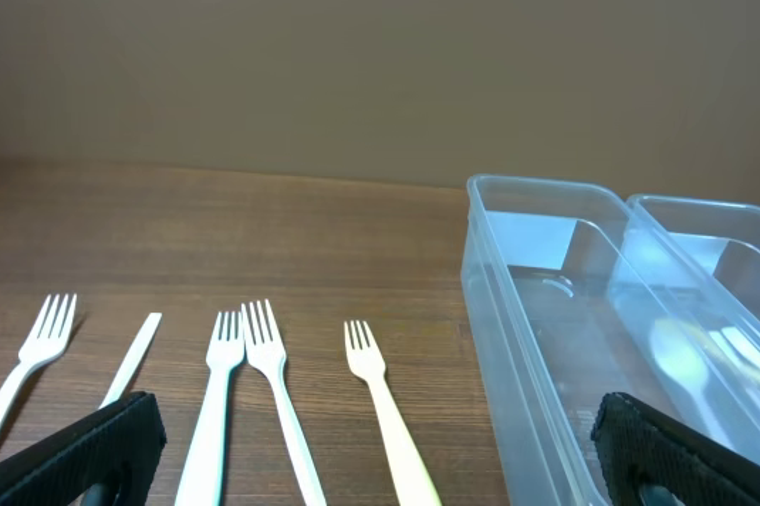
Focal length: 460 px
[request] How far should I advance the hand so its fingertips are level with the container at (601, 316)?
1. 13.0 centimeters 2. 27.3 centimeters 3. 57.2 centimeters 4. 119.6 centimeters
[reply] 2
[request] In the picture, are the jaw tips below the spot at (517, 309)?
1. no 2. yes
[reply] 2
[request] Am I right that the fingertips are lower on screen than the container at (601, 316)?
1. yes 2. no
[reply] 1
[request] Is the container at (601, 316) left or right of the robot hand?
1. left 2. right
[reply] 2
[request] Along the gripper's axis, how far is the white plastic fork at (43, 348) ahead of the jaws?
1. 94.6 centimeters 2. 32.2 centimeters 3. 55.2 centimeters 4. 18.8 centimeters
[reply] 4
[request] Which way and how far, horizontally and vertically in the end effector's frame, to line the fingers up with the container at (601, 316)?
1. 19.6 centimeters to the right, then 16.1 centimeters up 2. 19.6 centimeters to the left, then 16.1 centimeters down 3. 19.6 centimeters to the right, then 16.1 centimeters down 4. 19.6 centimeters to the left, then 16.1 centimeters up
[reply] 3
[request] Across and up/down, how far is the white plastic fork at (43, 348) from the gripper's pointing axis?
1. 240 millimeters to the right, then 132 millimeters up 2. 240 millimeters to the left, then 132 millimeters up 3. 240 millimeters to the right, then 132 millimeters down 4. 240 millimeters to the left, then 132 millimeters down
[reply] 4
